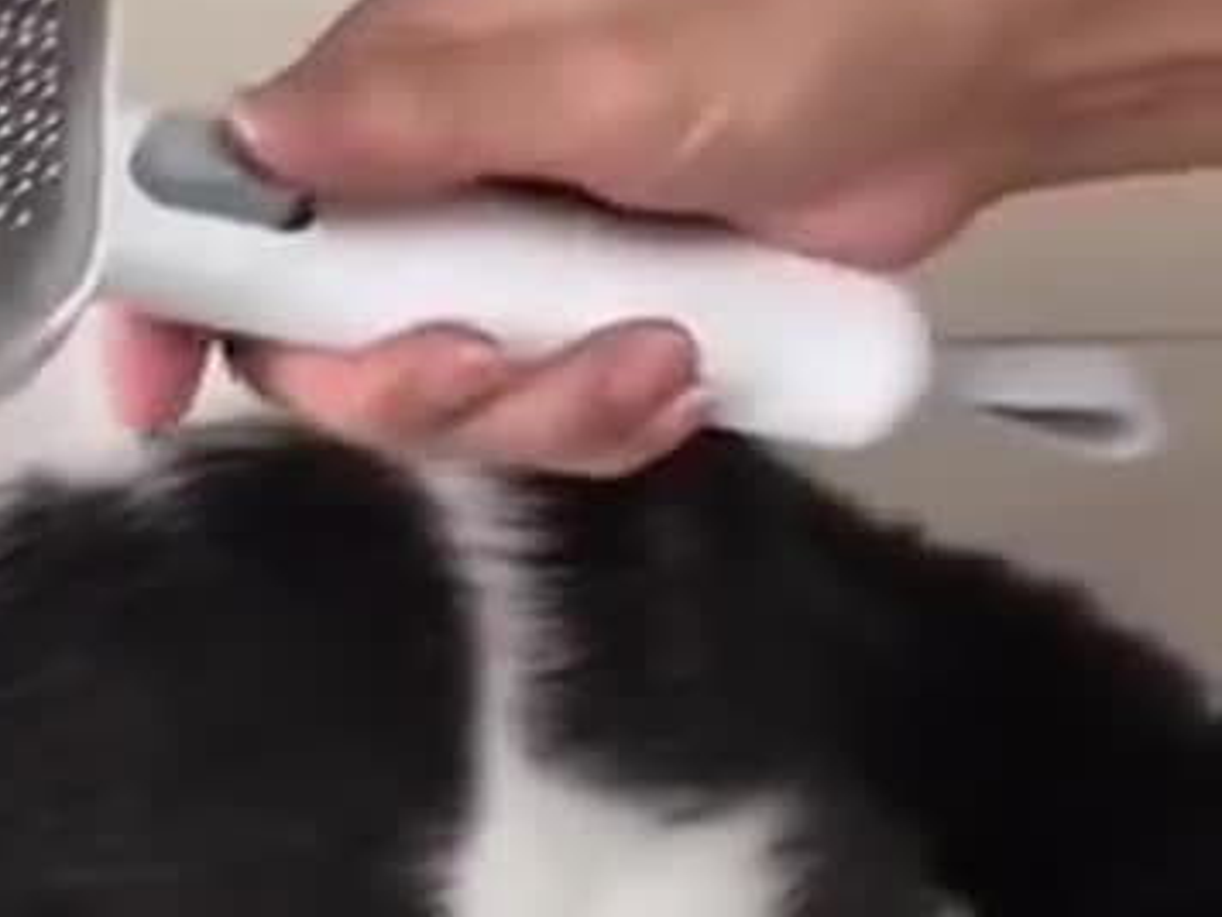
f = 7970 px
[INFO] dist the pet grooming brush at [22, 163] to the white handle at [537, 293]: 3.2 inches
[INFO] the pet grooming brush distance to camera: 43.3 inches
[INFO] the white handle at [537, 293] z distance from camera: 44.6 inches
